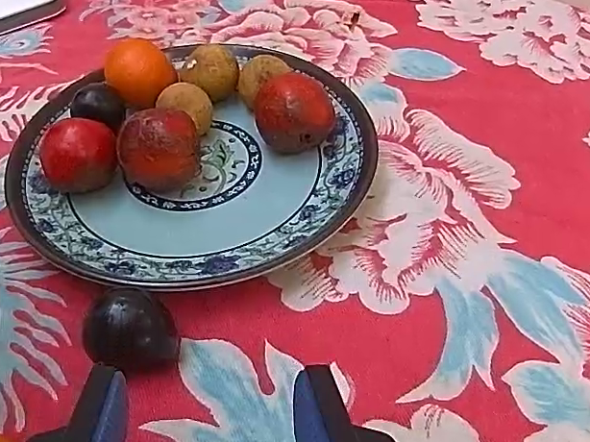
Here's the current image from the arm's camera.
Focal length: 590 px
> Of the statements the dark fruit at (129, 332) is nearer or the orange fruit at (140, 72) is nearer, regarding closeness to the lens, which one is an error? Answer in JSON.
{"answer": "the orange fruit is nearer"}
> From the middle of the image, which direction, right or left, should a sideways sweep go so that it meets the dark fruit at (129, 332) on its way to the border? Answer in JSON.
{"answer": "left"}
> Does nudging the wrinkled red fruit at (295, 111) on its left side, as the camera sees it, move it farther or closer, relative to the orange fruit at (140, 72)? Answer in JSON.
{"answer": "farther"}
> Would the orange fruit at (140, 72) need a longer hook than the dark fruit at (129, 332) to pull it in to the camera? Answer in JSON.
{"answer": "yes"}
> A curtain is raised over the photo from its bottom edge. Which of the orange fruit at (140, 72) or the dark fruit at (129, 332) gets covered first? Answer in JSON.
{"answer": "the dark fruit"}
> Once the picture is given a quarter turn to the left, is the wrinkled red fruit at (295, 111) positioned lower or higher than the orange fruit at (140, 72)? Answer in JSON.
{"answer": "higher"}
